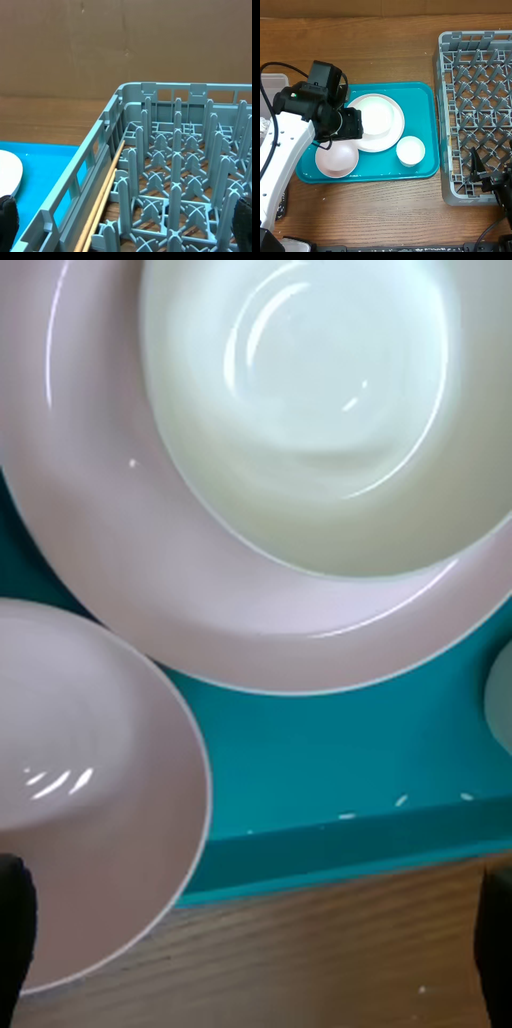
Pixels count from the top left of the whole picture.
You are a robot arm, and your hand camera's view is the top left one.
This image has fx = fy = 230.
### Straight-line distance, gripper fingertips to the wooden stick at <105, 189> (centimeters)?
approx 22.8 cm

